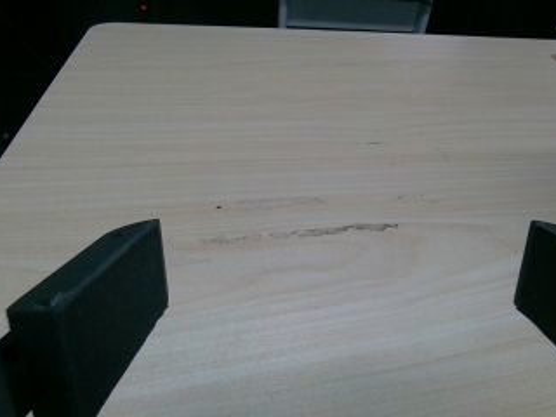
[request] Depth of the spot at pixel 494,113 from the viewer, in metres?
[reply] 0.307 metres
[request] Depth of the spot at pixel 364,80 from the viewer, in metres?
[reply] 0.344 metres
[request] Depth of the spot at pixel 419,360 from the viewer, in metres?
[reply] 0.141 metres
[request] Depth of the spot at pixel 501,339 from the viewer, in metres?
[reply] 0.148 metres
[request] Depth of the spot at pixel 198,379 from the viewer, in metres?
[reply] 0.136 metres
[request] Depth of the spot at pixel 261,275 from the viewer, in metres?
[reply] 0.172 metres
